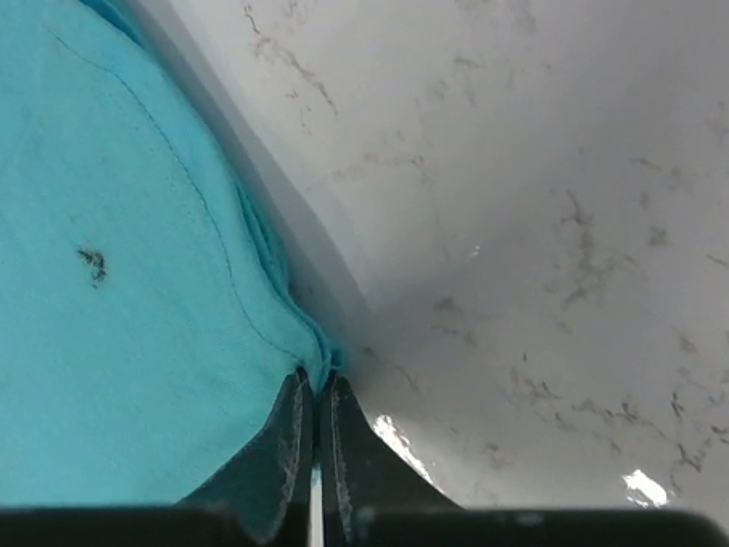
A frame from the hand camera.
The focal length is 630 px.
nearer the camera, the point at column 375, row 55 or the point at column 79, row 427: the point at column 375, row 55
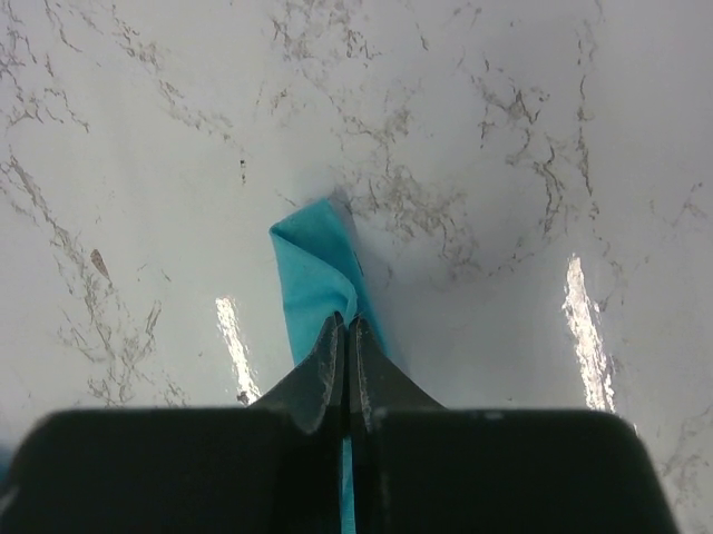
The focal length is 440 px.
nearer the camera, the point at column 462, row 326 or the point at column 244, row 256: the point at column 462, row 326
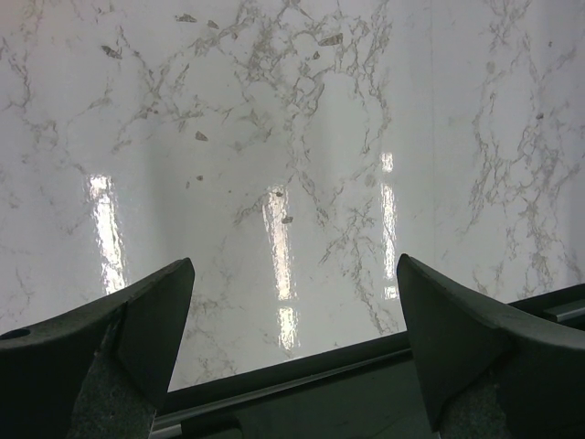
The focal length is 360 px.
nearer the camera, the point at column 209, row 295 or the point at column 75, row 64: the point at column 75, row 64
